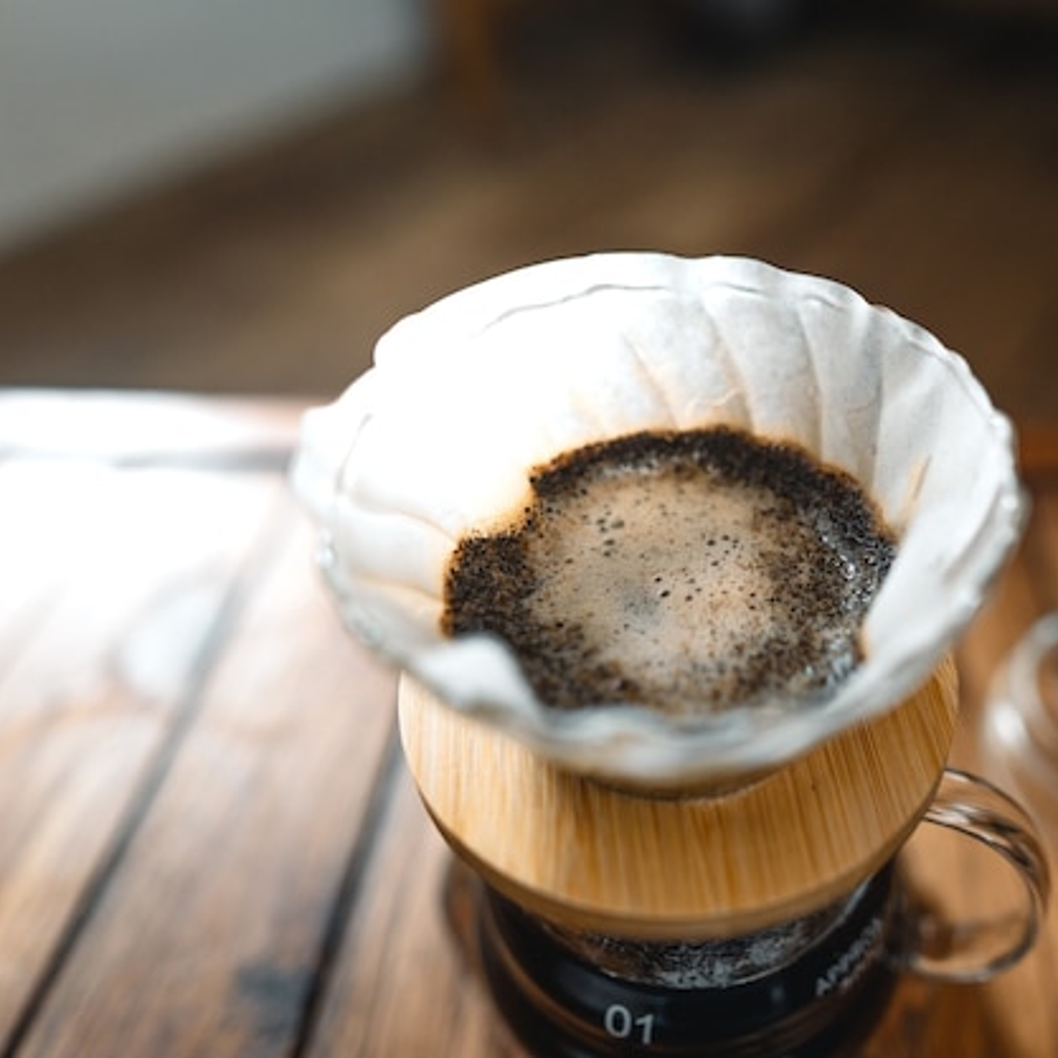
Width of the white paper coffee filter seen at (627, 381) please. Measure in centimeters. 11.7
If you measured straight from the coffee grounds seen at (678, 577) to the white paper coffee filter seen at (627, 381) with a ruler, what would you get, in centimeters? 3.7
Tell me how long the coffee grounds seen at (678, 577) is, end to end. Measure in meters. 0.071
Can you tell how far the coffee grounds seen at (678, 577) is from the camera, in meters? 0.336
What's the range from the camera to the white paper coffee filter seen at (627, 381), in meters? 0.352
